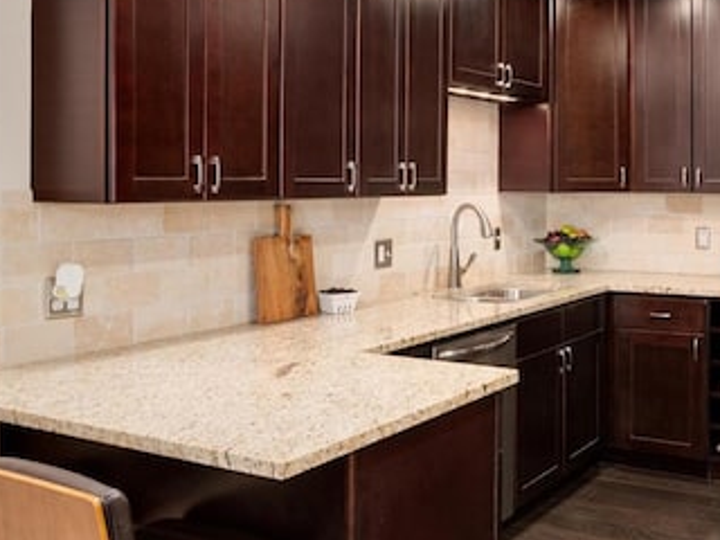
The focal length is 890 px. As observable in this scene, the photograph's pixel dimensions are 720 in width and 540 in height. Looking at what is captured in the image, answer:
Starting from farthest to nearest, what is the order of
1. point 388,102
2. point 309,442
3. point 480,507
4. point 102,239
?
point 388,102 > point 102,239 > point 480,507 > point 309,442

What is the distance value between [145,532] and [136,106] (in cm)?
106

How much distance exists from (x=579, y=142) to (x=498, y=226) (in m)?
0.61

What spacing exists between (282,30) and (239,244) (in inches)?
30.3

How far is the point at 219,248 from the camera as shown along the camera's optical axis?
3.11m

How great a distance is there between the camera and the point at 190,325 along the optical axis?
302 centimetres

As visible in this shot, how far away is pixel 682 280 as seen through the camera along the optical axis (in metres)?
4.42

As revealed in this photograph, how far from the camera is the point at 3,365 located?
2534 mm

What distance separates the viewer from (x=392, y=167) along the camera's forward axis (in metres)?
3.36

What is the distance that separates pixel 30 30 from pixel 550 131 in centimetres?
269

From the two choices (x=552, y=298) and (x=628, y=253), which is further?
(x=628, y=253)

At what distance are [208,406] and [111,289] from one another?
2.84ft

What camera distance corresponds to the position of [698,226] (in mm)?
4631

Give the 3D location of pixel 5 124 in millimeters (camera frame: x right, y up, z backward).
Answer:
(-935, 395, -2526)

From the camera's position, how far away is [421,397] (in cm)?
205

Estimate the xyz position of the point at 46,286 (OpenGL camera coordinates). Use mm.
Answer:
(-850, -38, -2623)

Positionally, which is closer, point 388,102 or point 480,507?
point 480,507

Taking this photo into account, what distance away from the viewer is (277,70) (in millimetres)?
2819

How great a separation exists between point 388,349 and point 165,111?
961mm

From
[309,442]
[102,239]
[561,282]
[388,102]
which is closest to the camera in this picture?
[309,442]

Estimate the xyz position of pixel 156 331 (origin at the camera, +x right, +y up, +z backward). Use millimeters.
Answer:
(-618, -184, -2915)

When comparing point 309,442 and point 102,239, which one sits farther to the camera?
point 102,239

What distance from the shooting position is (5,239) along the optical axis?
2.54 metres
